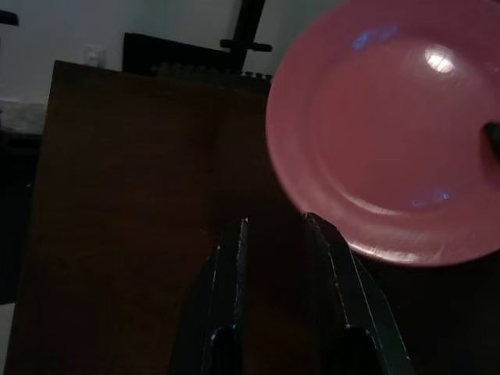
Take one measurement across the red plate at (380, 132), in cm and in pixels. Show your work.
Real size ≈ 16.5 cm
Edge pixels: (267, 132), (481, 132)
Apparent size = 481 - 267 = 214 px
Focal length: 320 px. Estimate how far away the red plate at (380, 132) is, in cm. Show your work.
Depth = focal length * real size / apparent size = 320 * 16.5 / 214 = 24.7 cm
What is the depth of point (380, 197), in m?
0.226
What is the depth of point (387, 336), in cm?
6.5
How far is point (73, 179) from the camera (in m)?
0.290
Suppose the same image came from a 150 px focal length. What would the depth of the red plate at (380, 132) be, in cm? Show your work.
Depth = focal length * real size / apparent size = 150 * 16.5 / 214 = 11.6 cm
